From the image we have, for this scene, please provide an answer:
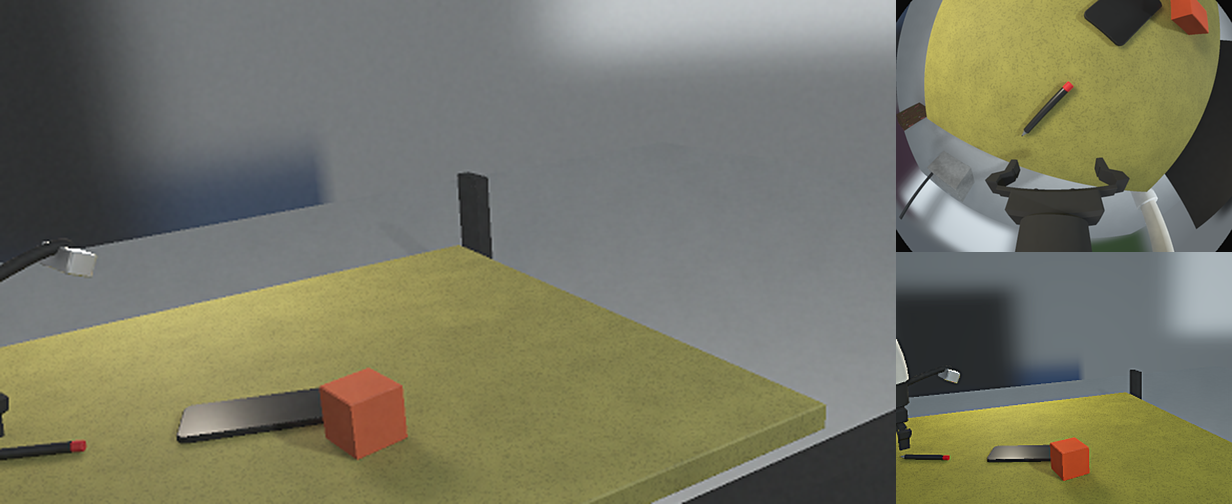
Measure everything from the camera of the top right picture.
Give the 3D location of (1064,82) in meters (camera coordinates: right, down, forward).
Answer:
(0.000, -0.065, 0.176)

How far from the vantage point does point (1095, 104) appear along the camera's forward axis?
189mm

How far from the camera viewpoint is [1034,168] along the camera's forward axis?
0.25 m

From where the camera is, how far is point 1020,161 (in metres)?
0.25

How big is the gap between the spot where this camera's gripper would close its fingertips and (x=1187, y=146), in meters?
0.68

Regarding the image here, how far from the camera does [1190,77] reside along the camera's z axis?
0.488 feet

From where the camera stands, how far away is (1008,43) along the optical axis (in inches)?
5.82

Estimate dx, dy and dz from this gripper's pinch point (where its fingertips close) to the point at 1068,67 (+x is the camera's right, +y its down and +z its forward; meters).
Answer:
(0.016, -0.137, 0.014)

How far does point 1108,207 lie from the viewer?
1.81 meters

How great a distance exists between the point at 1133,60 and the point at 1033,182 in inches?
65.90

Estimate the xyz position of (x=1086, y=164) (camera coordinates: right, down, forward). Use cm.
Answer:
(4.7, 8.0, 24.4)

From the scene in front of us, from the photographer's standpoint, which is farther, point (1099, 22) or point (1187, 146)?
point (1187, 146)

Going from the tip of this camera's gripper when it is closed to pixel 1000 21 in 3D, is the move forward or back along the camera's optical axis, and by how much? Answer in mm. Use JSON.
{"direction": "back", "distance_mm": 23}

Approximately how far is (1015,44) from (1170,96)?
0.29 m

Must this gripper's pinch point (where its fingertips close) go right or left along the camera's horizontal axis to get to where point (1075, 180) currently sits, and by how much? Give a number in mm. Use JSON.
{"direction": "right", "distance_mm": 37}

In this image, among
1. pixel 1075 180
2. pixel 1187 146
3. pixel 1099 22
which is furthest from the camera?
pixel 1187 146

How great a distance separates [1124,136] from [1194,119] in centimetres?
23.3

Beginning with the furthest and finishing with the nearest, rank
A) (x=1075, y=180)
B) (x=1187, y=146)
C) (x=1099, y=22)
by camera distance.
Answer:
(x=1187, y=146), (x=1075, y=180), (x=1099, y=22)

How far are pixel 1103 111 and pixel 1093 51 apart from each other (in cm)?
9.6

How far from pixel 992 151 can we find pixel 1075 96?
0.21m

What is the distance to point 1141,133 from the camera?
0.21 metres

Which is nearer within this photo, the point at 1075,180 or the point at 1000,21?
the point at 1000,21

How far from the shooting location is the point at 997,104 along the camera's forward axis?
0.19 meters

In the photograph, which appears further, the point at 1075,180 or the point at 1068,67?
the point at 1075,180

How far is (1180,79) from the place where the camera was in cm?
15.6

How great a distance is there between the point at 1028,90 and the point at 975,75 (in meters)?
0.11

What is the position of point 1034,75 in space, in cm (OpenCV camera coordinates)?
(-4.4, -7.6, 17.2)
